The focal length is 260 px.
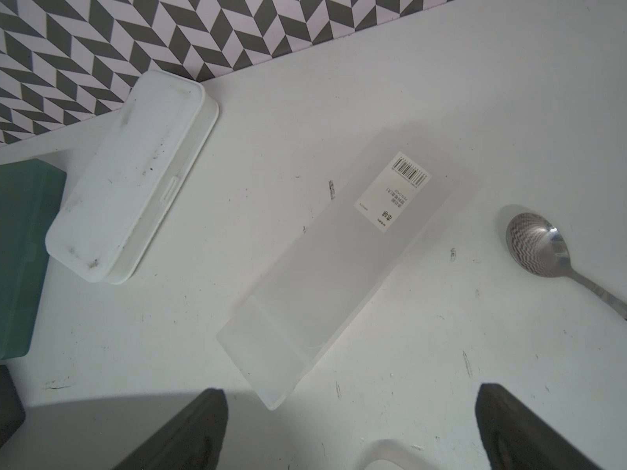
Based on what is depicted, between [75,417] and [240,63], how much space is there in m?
0.378

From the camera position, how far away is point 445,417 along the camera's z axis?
180 mm

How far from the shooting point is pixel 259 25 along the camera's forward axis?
0.959 ft

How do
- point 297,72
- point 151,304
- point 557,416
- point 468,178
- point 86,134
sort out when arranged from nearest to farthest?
point 557,416
point 468,178
point 151,304
point 297,72
point 86,134

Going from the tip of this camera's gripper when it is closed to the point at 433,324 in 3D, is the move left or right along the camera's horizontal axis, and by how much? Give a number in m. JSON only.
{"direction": "right", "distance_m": 0.083}

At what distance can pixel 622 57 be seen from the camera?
0.713ft

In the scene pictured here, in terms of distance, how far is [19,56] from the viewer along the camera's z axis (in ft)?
1.028

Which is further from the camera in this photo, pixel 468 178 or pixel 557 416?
pixel 468 178

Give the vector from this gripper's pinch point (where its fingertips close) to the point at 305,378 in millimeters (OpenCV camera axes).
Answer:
(-15, 53, 115)

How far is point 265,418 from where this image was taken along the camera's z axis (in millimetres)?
207

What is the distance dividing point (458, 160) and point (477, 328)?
12.9 centimetres

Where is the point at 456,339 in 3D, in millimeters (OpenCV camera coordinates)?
(106, 72, 190)

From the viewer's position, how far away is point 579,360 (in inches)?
6.69

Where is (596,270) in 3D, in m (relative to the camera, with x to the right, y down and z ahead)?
(0.203, 0.024, 0.181)

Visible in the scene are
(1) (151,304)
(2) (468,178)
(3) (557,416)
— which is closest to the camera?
(3) (557,416)

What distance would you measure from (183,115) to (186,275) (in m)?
0.149

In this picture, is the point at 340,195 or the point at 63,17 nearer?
the point at 340,195

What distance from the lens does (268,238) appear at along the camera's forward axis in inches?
9.63

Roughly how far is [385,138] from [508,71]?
0.124 metres

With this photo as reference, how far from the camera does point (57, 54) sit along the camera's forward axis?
12.33 inches

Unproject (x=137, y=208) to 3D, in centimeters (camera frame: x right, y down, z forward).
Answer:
(-16.4, -2.2, 25.2)

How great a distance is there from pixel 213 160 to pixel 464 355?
280 millimetres

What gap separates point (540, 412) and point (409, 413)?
0.085 meters

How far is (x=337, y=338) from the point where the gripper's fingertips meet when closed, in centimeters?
11.8

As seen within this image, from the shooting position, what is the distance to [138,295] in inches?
10.18

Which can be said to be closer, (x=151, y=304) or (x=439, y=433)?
(x=439, y=433)

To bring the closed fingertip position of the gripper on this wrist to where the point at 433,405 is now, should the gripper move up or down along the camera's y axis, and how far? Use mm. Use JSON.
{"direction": "down", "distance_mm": 61}
